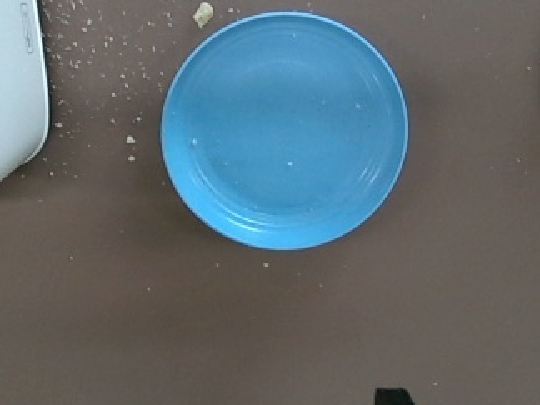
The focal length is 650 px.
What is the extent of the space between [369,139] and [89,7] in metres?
0.251

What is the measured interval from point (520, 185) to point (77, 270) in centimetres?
39.7

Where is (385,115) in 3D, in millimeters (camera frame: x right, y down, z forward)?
(93, -71, 527)

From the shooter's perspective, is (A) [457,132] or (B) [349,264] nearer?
(A) [457,132]

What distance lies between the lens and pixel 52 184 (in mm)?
553

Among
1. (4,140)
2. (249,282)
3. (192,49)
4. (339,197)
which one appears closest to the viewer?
(4,140)

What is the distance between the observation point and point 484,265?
0.593 metres

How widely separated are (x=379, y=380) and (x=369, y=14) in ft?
1.124

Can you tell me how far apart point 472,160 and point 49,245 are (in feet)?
1.239

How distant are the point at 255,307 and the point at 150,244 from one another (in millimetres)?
113

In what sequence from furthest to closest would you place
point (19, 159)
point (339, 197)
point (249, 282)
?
1. point (249, 282)
2. point (339, 197)
3. point (19, 159)

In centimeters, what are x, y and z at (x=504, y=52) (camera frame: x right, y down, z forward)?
(18.8, -12.1, 52.4)

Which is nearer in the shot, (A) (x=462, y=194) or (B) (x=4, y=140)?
(B) (x=4, y=140)

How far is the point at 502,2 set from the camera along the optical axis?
51.0 cm

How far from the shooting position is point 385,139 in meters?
0.533

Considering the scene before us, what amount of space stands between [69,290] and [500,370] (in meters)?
0.412

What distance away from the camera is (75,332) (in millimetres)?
607

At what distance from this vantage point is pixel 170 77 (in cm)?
52.3

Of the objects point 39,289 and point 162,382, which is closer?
point 39,289

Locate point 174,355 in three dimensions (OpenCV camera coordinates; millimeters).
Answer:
(-92, 145, 619)

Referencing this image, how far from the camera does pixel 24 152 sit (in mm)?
477

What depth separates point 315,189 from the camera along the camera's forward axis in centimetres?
55.6

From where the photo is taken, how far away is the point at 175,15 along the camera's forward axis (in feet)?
1.658
